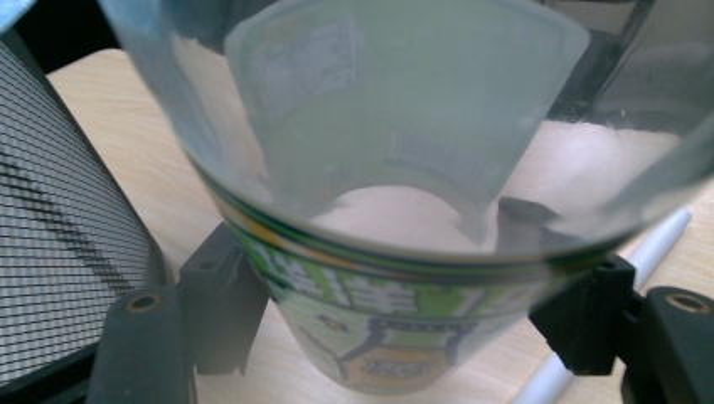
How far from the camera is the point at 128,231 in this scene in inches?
8.52

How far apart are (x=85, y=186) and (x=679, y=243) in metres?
0.338

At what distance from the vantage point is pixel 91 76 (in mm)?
496

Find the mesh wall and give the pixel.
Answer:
(66, 209)

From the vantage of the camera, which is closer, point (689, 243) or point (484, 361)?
point (484, 361)

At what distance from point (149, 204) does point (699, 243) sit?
1.265ft

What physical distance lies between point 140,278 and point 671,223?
0.330 meters

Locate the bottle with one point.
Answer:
[379,209]

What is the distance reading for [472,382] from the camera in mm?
179

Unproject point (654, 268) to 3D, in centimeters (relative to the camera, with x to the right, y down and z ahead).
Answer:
(17.1, 3.9, 20.9)

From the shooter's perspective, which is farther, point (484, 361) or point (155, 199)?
point (155, 199)

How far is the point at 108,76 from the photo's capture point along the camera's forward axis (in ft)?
1.606

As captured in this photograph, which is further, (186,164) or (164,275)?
(186,164)

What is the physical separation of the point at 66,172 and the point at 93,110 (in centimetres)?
31.6

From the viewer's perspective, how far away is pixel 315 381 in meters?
0.187

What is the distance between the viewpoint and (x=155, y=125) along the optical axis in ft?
1.270

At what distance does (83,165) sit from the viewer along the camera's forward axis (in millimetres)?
186

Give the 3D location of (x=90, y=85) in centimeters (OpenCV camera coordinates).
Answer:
(-34.9, -15.3, 47.6)

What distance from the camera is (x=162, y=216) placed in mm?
287
